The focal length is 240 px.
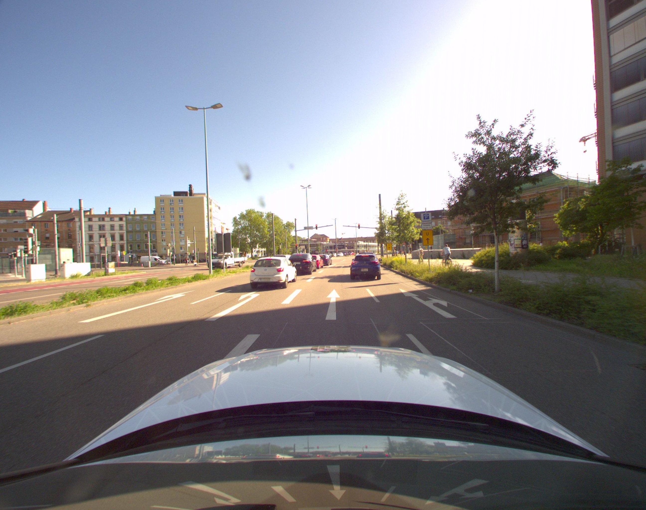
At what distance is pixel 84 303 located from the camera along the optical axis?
7.56m

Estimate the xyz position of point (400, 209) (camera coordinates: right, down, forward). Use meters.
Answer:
(5.93, -3.57, 19.68)

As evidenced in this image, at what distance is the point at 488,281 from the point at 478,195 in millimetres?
3282

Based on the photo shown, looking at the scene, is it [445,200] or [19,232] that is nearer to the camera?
[445,200]

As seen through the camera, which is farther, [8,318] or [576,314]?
[8,318]

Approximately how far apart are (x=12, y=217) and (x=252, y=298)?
117 m

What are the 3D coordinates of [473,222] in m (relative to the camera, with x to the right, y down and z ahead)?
(4.92, -1.05, 8.13)

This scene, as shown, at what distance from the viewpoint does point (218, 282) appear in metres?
13.7

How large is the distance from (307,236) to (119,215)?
240 ft

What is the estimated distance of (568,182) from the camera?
36.7m

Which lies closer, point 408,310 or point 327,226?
point 408,310

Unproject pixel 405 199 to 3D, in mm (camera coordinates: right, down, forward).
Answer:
(6247, -4322, 19379)

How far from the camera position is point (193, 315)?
6198 mm

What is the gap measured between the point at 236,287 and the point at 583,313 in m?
11.5

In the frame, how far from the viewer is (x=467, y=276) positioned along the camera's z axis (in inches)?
394

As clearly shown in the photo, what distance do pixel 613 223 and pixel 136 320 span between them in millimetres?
19814

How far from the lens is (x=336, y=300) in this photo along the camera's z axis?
7.98m

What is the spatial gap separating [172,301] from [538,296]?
10653 millimetres

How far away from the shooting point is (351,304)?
7.25m

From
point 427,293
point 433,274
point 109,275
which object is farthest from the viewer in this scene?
point 109,275

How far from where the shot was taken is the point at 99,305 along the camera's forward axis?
7720 millimetres

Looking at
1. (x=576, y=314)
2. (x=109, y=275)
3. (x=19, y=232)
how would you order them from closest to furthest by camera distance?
(x=576, y=314) < (x=109, y=275) < (x=19, y=232)

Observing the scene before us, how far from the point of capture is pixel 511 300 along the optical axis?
6.33 meters
